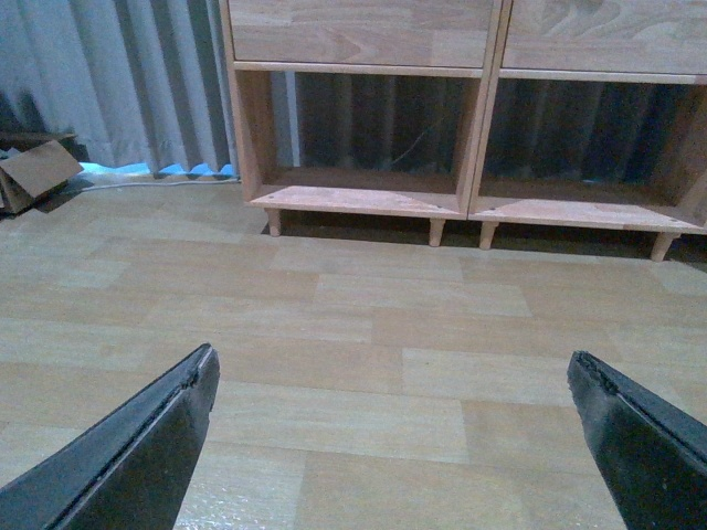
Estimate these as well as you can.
If you measured straight from the surface at (561, 21) to the shelf at (464, 203) with a ruler, what would you get? Roughly is fine.

454 mm

Please estimate how far the surface at (165, 287) lies from the surface at (503, 45). Roughly is fine.

924 mm

From this vantage point, how far off is the shelf at (464, 203)? Roughly is fine.

1174 mm

